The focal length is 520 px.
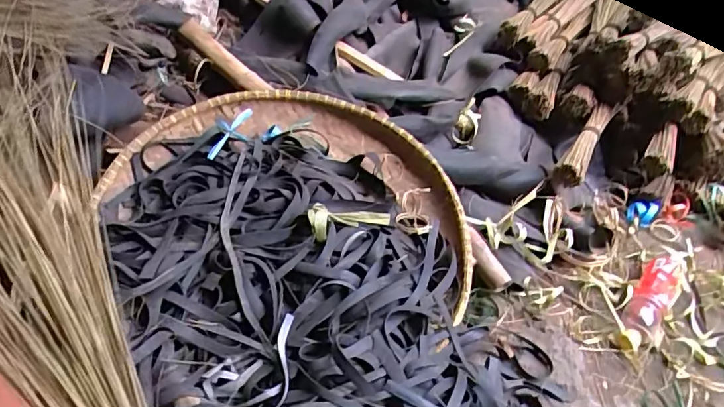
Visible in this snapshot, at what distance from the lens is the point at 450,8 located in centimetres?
127.9

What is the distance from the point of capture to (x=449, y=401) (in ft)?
1.996

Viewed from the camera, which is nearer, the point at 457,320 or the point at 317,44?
the point at 457,320

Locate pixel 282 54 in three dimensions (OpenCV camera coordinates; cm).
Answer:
(-16.3, -30.7, 106.8)

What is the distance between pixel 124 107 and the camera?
33.20 inches

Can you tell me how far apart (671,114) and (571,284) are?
16.56 inches

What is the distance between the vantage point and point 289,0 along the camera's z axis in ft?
3.352

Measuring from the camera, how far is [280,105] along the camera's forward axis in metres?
0.897

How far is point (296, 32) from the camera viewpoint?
3.641ft

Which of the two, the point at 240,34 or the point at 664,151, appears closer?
the point at 664,151

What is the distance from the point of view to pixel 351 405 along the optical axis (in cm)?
59.4

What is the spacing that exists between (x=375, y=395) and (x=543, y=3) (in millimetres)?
1155

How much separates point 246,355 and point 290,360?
0.059 m

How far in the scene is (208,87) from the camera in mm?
995

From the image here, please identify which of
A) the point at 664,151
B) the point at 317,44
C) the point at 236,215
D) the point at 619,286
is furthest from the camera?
the point at 317,44

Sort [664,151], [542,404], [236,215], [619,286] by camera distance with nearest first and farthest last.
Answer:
[542,404] → [236,215] → [619,286] → [664,151]

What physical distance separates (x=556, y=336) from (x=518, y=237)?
0.550 feet

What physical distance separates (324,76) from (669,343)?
0.733m

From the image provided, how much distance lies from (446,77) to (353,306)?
2.291 feet

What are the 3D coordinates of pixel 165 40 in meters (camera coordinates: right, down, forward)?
(-0.375, -0.310, 0.991)

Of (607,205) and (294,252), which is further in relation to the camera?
(607,205)

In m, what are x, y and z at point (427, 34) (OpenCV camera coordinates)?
(0.157, -0.402, 1.235)

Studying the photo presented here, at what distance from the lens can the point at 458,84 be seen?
1.158 meters
